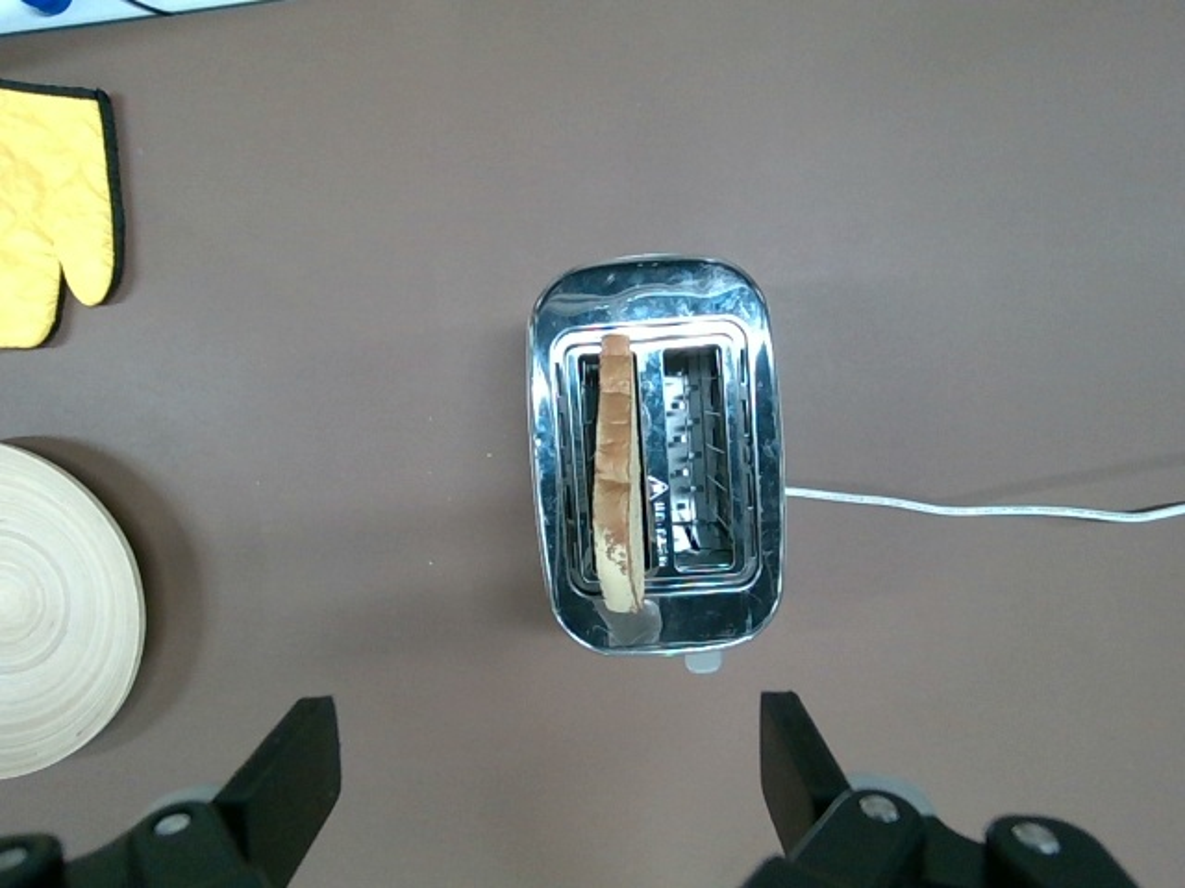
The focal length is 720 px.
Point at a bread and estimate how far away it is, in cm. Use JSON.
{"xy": [619, 544], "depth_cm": 35.7}
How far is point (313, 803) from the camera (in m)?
0.14
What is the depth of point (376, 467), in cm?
63.0
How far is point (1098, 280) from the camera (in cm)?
59.1
